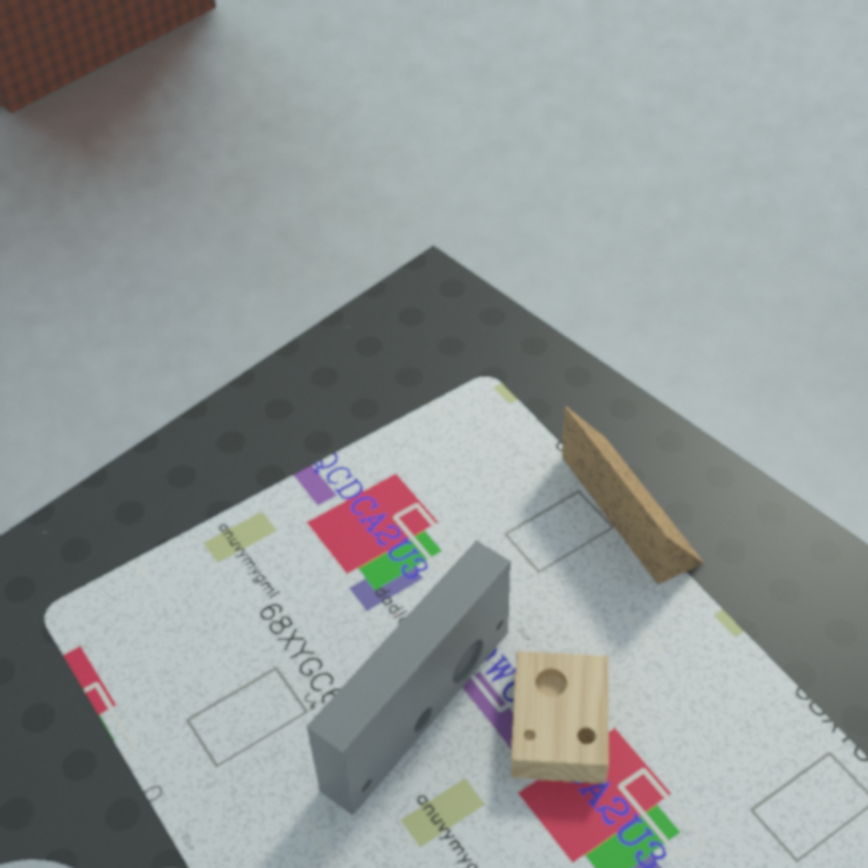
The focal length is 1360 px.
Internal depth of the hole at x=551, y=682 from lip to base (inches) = 0.3
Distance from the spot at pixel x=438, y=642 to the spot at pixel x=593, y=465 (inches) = 6.6
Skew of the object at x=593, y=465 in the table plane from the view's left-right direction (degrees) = 62
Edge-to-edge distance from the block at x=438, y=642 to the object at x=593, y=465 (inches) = 3.4
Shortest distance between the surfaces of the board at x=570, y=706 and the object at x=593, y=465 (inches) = 2.5
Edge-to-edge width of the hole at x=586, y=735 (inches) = 0.4
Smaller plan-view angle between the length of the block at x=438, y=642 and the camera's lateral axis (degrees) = 52
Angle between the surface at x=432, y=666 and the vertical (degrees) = 0
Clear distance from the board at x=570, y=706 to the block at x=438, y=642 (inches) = 0.6
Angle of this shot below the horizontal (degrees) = 50
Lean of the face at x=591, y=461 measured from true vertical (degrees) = 0
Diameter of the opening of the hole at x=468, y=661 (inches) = 1.0
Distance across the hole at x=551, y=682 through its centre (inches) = 0.6
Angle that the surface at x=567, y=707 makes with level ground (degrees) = 0
